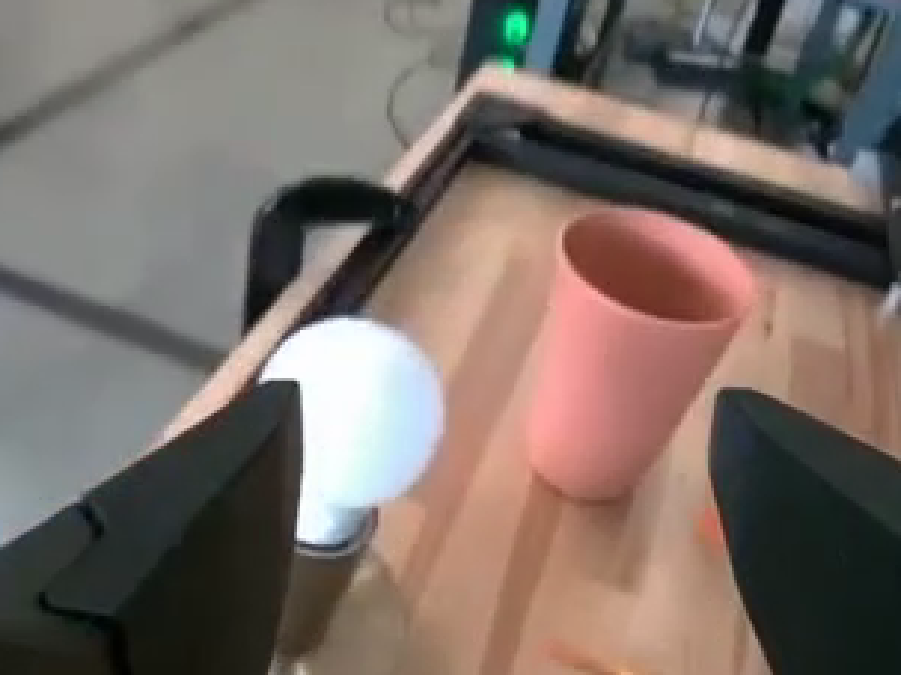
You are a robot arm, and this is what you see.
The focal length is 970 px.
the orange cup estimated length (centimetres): 13.9
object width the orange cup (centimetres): 7.5
